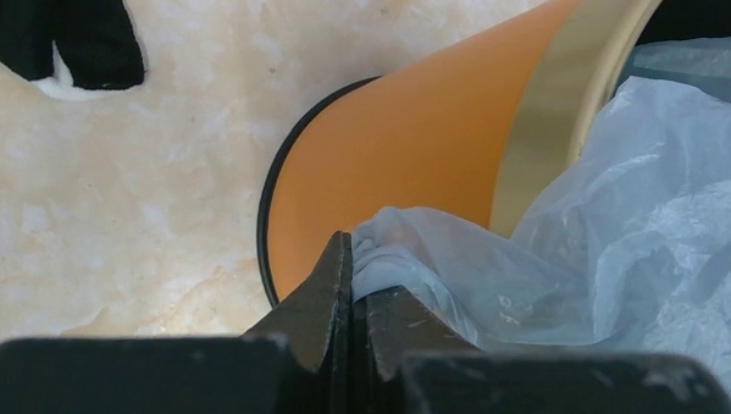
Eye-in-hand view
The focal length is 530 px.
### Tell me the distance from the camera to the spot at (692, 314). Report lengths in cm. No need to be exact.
12 cm

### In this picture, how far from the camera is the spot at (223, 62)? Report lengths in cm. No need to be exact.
34 cm

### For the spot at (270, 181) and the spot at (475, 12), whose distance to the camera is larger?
the spot at (475, 12)

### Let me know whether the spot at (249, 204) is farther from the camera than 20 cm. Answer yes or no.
yes

